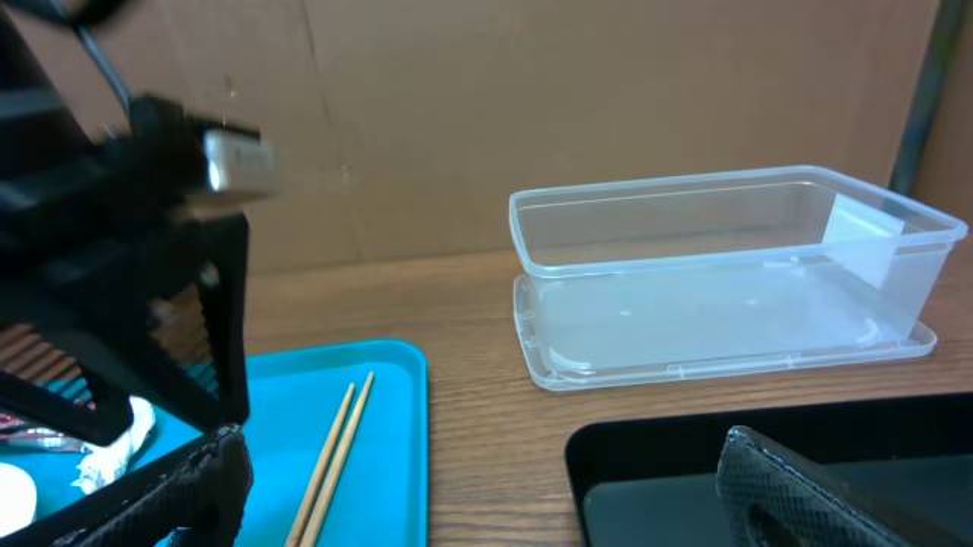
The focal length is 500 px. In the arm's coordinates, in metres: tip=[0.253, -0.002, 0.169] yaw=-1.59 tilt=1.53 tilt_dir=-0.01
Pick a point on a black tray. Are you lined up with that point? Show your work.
Black tray: at (893, 442)
Spot straight below the gripper: below the picture
Error right in the picture: about 0.233 m
Error up in the picture: about 0.152 m
Picture right, in the arm's axes = (cos(yaw), sin(yaw)) = (cos(-1.59), sin(-1.59)) = (-0.019, -1.000)
Picture up, in the arm's axes = (-sin(yaw), cos(yaw)) = (1.000, -0.019)
Move = error right * picture right + error up * picture up = 0.233 * (-0.019, -1.000) + 0.152 * (1.000, -0.019) = (0.148, -0.236) m
Target = tip + move = (0.253, -0.002) + (0.148, -0.236) = (0.401, -0.238) m
Distance to move = sqrt(0.148^2 + (-0.236)^2) = 0.279 m
Lined up (within 0.02 m)? 0.279 >= 0.02, so no
